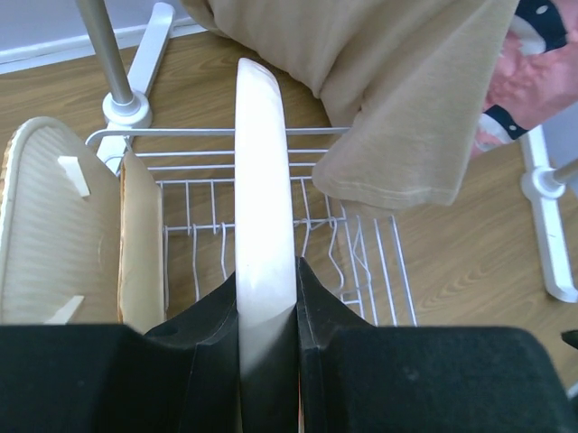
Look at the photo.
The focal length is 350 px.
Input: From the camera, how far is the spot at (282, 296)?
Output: approximately 87 millimetres
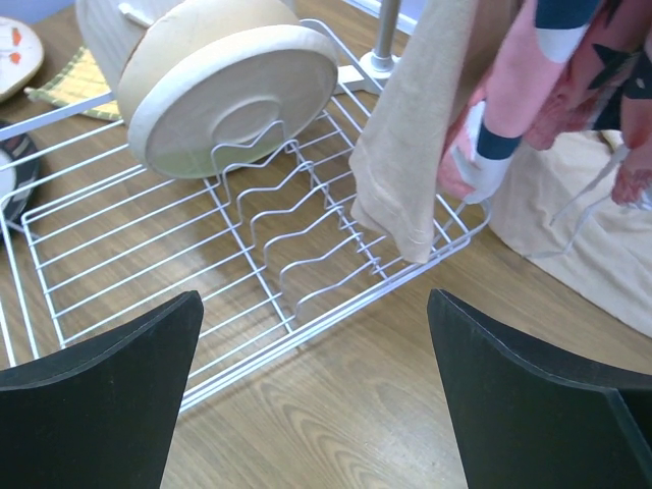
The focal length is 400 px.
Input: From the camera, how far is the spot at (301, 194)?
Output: approximately 470 millimetres
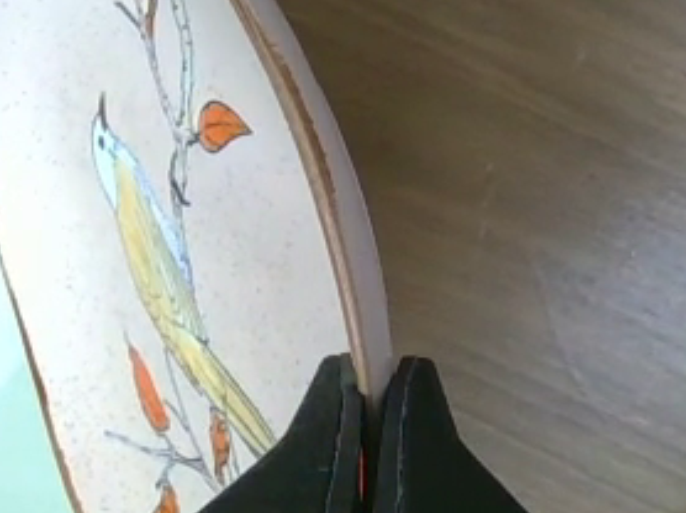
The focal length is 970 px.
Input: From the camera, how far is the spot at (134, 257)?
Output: approximately 246 millimetres
